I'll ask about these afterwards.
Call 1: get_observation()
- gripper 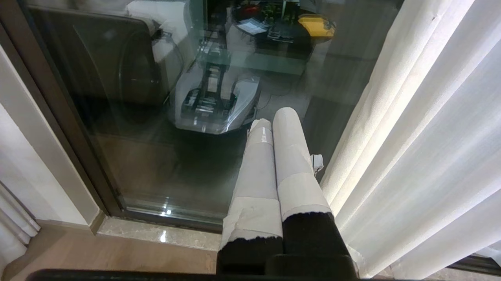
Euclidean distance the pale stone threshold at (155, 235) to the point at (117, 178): 12.8 inches
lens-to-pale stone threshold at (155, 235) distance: 45.4 inches
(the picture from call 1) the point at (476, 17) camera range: 17.6 inches
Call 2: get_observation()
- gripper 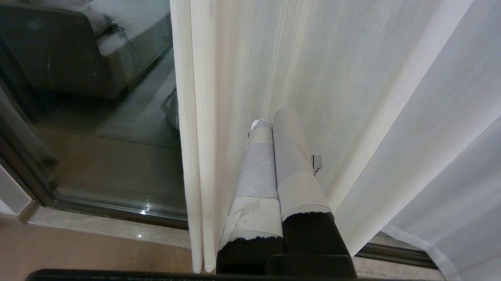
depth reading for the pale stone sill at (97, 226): 45.4 inches
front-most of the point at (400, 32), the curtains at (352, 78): the point at (400, 32)
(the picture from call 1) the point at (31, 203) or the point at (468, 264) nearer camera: the point at (31, 203)
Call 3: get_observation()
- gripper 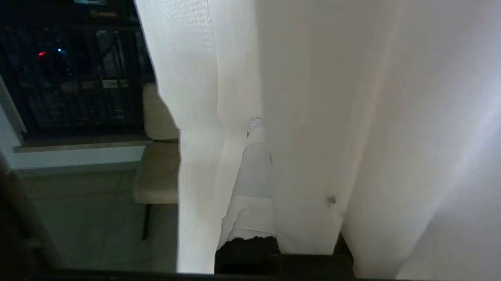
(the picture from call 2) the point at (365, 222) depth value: 31.7 inches
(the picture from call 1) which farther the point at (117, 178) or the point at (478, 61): the point at (117, 178)
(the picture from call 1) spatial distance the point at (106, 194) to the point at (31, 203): 11.5 inches
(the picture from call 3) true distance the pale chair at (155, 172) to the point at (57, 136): 36.4 inches
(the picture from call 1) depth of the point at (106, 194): 42.4 inches
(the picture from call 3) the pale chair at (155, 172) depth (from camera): 59.6 inches
